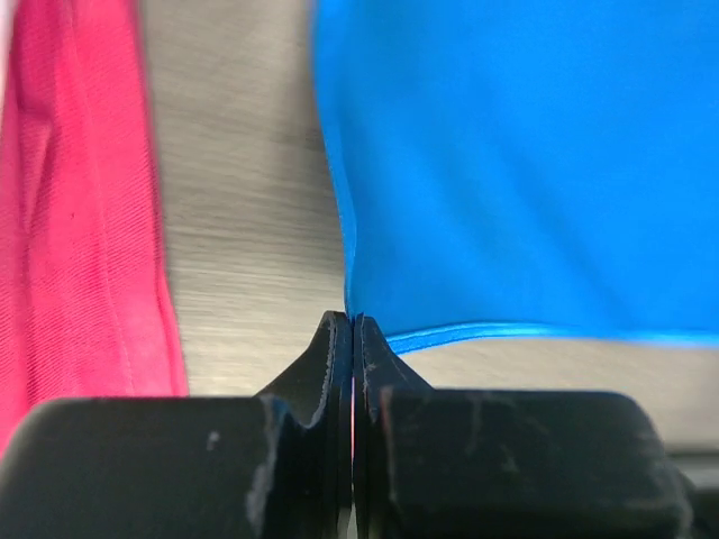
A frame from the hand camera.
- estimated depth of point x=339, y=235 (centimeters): 18.2
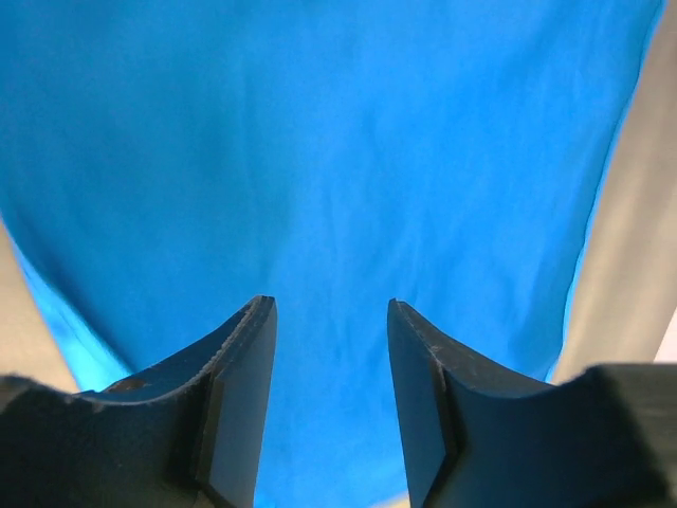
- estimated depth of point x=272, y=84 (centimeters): 21.8
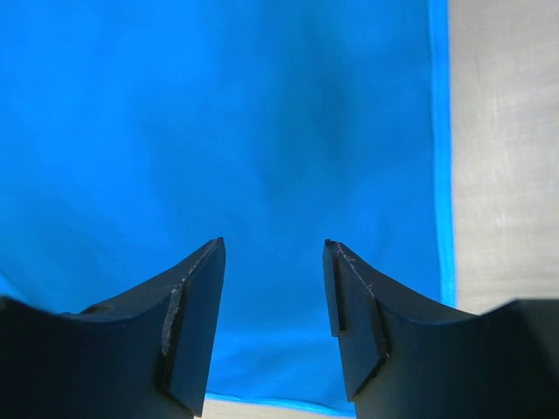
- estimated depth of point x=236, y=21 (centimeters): 18.4
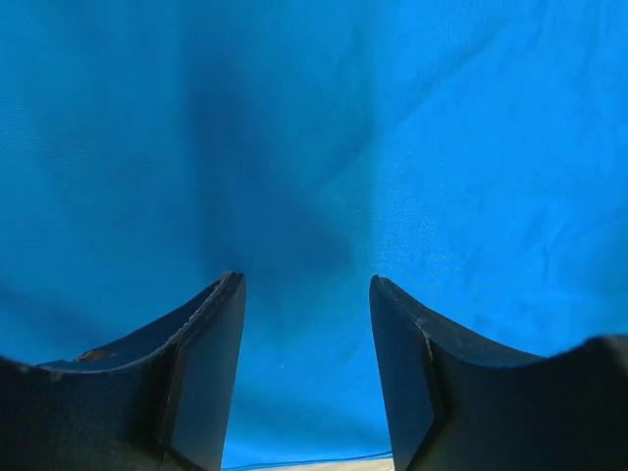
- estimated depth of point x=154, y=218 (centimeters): 13.7
